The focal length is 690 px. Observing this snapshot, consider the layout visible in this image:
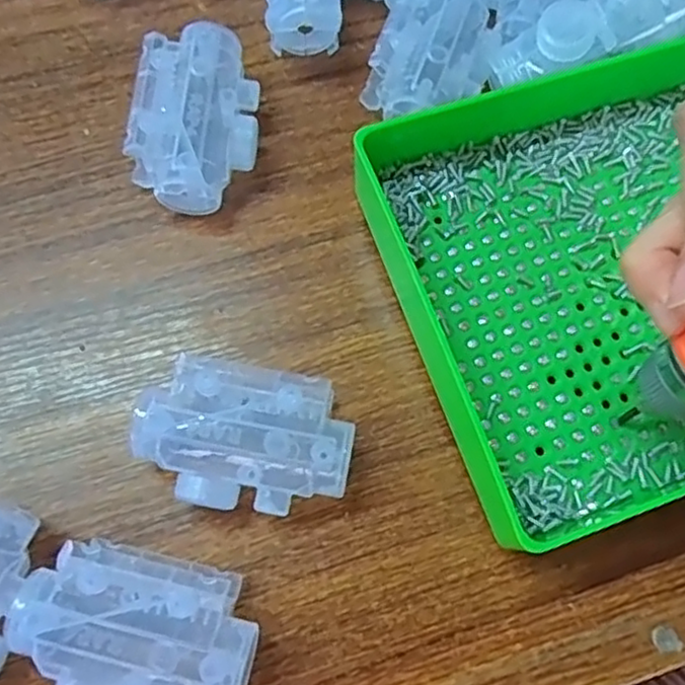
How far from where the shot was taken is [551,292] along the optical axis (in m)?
0.25

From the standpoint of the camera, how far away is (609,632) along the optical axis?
0.738 feet

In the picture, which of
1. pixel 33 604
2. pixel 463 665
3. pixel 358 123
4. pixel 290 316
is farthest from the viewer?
pixel 358 123

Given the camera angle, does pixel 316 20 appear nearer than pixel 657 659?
No

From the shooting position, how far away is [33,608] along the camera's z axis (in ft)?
0.65

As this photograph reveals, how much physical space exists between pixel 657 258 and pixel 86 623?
0.18 metres

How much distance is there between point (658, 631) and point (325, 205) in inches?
7.50

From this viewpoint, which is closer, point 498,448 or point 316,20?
point 498,448

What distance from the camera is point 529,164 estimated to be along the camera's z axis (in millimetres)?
263

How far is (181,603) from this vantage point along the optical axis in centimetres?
19.8

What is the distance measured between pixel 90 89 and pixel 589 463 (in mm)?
241

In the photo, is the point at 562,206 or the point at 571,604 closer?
the point at 571,604

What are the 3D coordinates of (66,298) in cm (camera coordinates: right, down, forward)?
(-10.2, -1.6, 25.4)

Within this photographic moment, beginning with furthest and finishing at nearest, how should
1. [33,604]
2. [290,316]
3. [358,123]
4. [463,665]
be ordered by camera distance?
[358,123], [290,316], [463,665], [33,604]

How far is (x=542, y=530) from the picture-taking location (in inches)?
8.54

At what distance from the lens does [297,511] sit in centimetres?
23.4

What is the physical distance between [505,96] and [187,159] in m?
0.12

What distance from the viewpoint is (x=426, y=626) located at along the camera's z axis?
224mm

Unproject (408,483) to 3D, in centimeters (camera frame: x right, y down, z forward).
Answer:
(2.3, 4.9, 23.8)

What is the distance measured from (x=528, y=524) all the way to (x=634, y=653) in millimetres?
56

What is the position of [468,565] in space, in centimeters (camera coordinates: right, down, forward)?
(4.2, 7.5, 23.0)

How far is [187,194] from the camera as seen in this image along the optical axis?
252 mm

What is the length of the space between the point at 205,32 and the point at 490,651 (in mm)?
242
